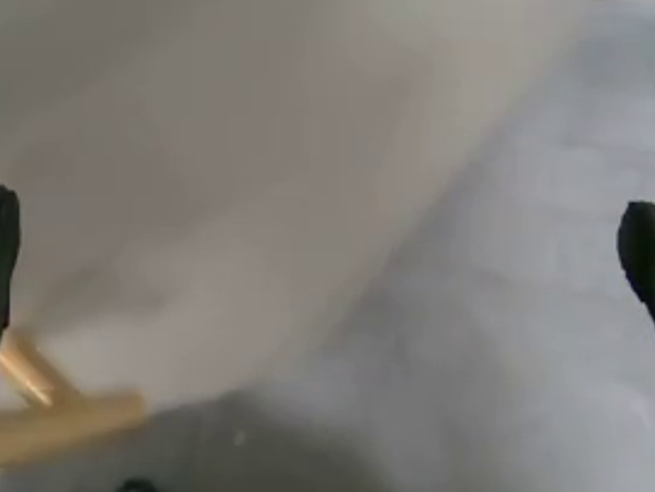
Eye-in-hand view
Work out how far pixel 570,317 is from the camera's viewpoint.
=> Depth: 73.0 centimetres.
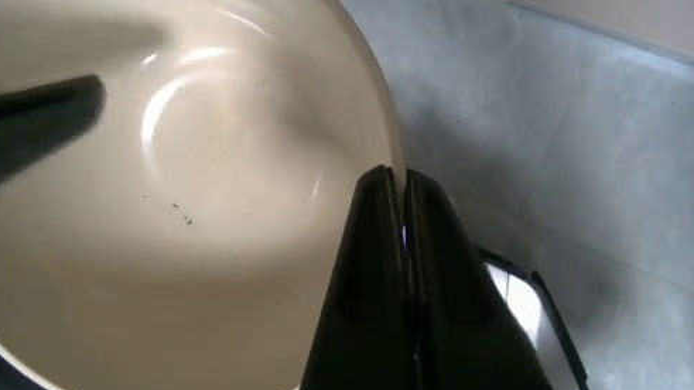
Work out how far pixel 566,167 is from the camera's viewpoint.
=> Depth: 62.3 centimetres.
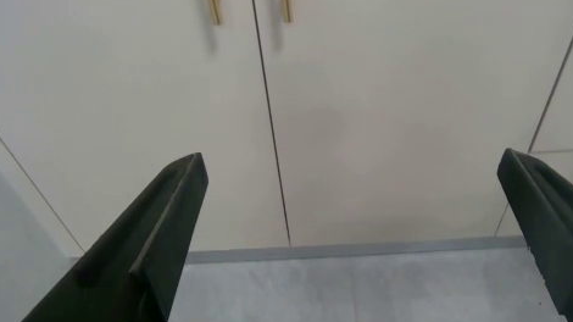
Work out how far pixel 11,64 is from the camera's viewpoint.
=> Depth: 51.9 centimetres.
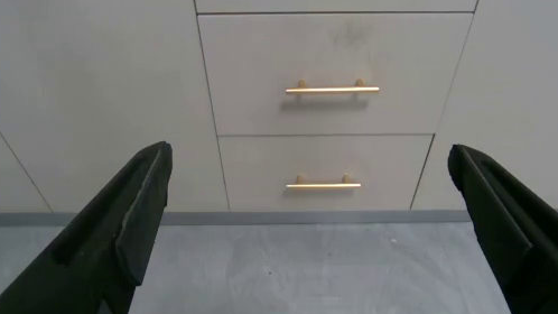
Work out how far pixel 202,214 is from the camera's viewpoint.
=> Depth: 88.3 centimetres.
